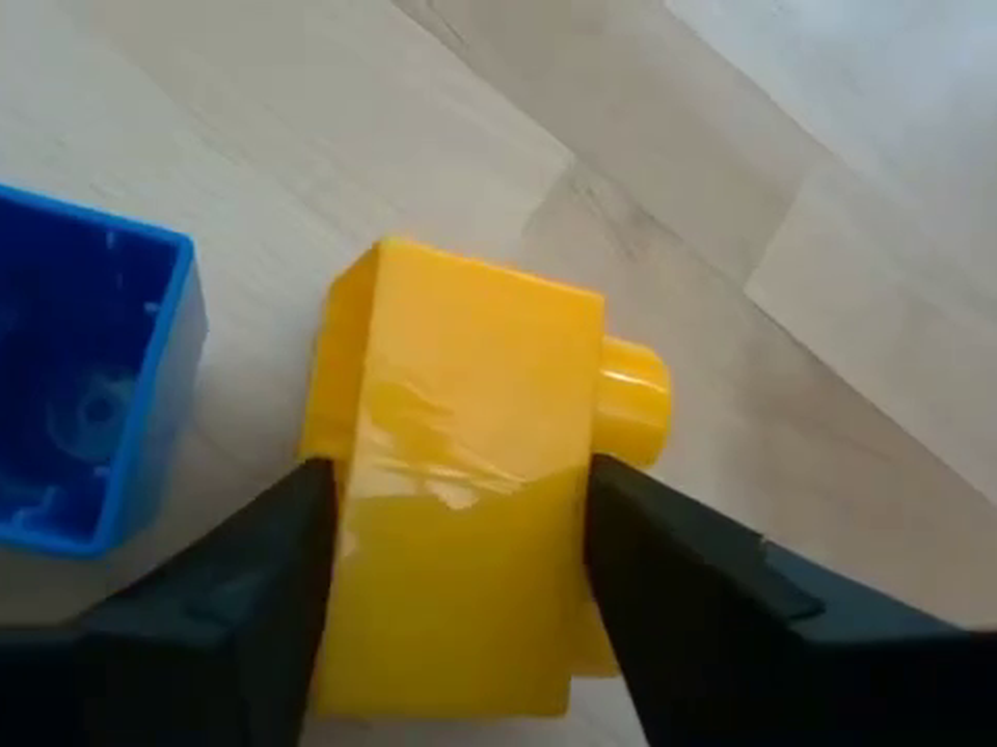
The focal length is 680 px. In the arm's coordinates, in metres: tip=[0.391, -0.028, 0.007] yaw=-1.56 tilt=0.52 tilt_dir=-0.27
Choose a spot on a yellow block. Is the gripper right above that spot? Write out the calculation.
Yellow block: at (457, 509)
Spot straight below the gripper: (467, 489)
Error right in the picture ≈ -0.005 m
Error up in the picture ≈ -0.002 m
Picture right, in the arm's axes = (cos(yaw), sin(yaw)) = (cos(-1.56), sin(-1.56)) = (0.011, -1.000)
Picture up, in the arm's axes = (-sin(yaw), cos(yaw)) = (1.000, 0.011)
Move = error right * picture right + error up * picture up = -0.005 * (0.011, -1.000) + (-0.002) * (1.000, 0.011) = (-0.002, 0.005) m
Goal = tip + move = (0.391, -0.028) + (-0.002, 0.005) = (0.389, -0.023) m
Length of the move = sqrt((-0.002)^2 + 0.005^2) = 0.005 m
Lined up (within 0.02 m)? 0.005 < 0.02, so yes
